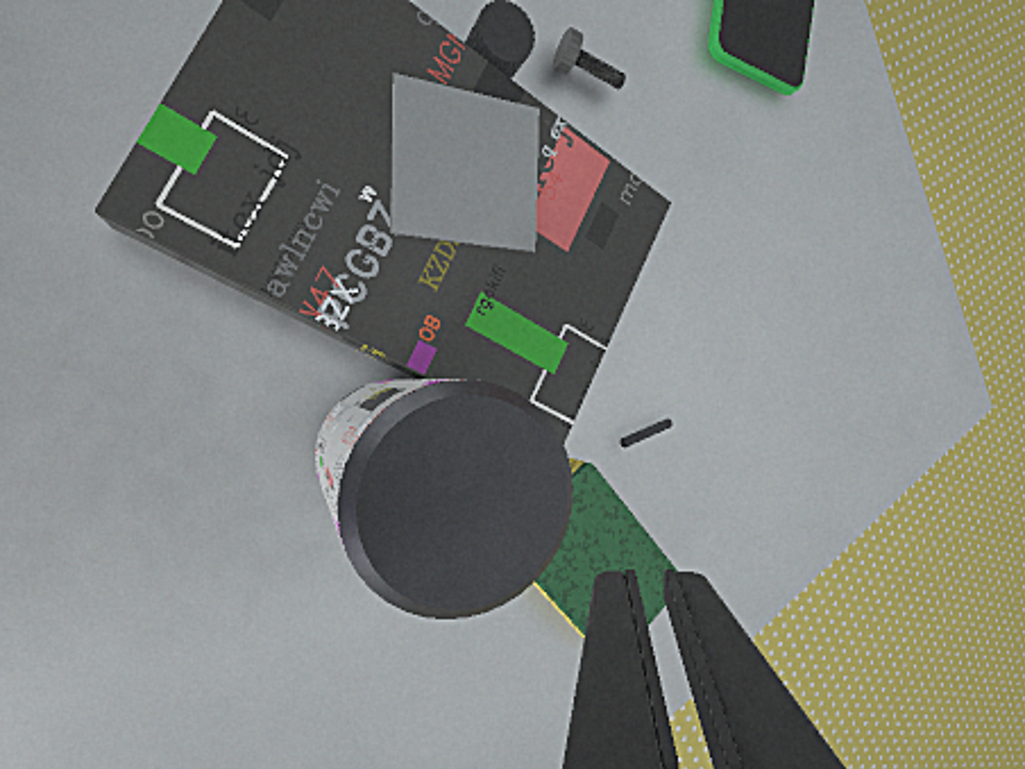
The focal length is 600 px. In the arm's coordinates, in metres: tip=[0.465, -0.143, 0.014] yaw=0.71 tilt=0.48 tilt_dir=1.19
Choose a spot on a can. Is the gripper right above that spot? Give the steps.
Can: pixel (445, 493)
Spot straight below the gripper: (489, 494)
Offset right in the image ≈ -0.012 m
Offset up in the image ≈ 0.001 m
Image right, in the arm's axes = (cos(yaw), sin(yaw)) = (cos(0.71), sin(0.71)) = (0.758, 0.652)
Image up, in the arm's axes = (-sin(yaw), cos(yaw)) = (-0.652, 0.758)
Move = offset right × image right + offset up × image up = -0.012 × (0.758, 0.652) + 0.001 × (-0.652, 0.758) = (-0.010, -0.007) m
New position = tip + move = (0.465, -0.143) + (-0.010, -0.007) = (0.455, -0.150) m
Length of the move = √((-0.010)² + (-0.007)²) = 0.012 m
Lined up (within 0.02 m)? 0.012 < 0.02, so yes
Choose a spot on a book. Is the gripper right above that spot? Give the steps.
Book: pixel (314, 200)
Spot straight below the gripper: (489, 494)
Offset right in the image ≈ -0.039 m
Offset up in the image ≈ 0.100 m
Image right, in the arm's axes = (cos(yaw), sin(yaw)) = (cos(0.71), sin(0.71)) = (0.758, 0.652)
Image up, in the arm's axes = (-sin(yaw), cos(yaw)) = (-0.652, 0.758)
Move = offset right × image right + offset up × image up = -0.039 × (0.758, 0.652) + 0.100 × (-0.652, 0.758) = (-0.095, 0.050) m
New position = tip + move = (0.465, -0.143) + (-0.095, 0.050) = (0.370, -0.093) m
Length of the move = √((-0.095)² + 0.050²) = 0.107 m
Lined up (within 0.02 m)? 0.107 ≥ 0.02, so no
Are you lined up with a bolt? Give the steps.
Bolt: pixel (574, 55)
Spot straight below the gripper: (489, 494)
Offset right in the image ≈ 0.075 m
Offset up in the image ≈ 0.186 m
Image right, in the arm's axes = (cos(yaw), sin(yaw)) = (cos(0.71), sin(0.71)) = (0.758, 0.652)
Image up, in the arm's axes = (-sin(yaw), cos(yaw)) = (-0.652, 0.758)
Move = offset right × image right + offset up × image up = 0.075 × (0.758, 0.652) + 0.186 × (-0.652, 0.758) = (-0.064, 0.190) m
New position = tip + move = (0.465, -0.143) + (-0.064, 0.190) = (0.401, 0.047) m
Length of the move = √((-0.064)² + 0.190²) = 0.200 m
Lined up (within 0.02 m)? 0.200 ≥ 0.02, so no
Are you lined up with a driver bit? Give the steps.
Driver bit: pixel (645, 432)
Spot straight below the gripper: (489, 494)
Offset right in the image ≈ 0.126 m
Offset up in the image ≈ 0.005 m
Image right, in the arm's axes = (cos(yaw), sin(yaw)) = (cos(0.71), sin(0.71)) = (0.758, 0.652)
Image up, in the arm's axes = (-sin(yaw), cos(yaw)) = (-0.652, 0.758)
Move = offset right × image right + offset up × image up = 0.126 × (0.758, 0.652) + 0.005 × (-0.652, 0.758) = (0.092, 0.086) m
New position = tip + move = (0.465, -0.143) + (0.092, 0.086) = (0.557, -0.057) m
Length of the move = √(0.092² + 0.086²) = 0.126 m
Lined up (within 0.02 m)? 0.126 ≥ 0.02, so no
